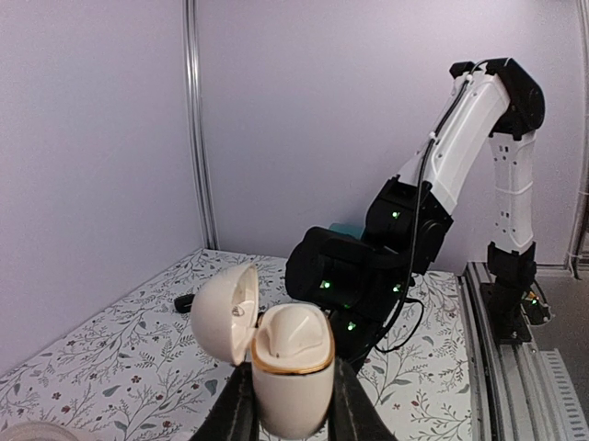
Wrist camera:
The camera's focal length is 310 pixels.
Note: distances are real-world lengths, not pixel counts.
- Can you measure pixel (248, 409) to pixel (362, 280)?
- 229 millimeters.
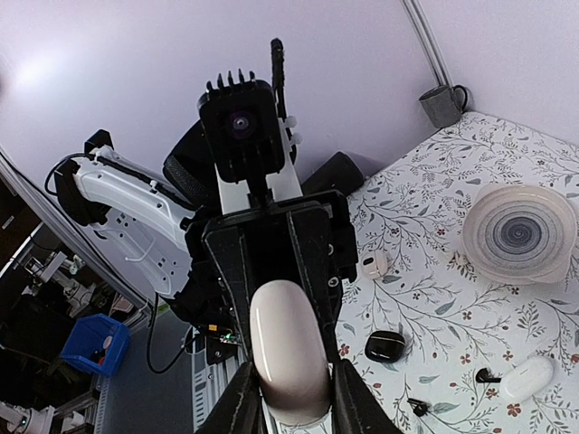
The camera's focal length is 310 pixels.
- Can you measure pixel (427, 99) to pixel (542, 291)?
- 535 millimeters.
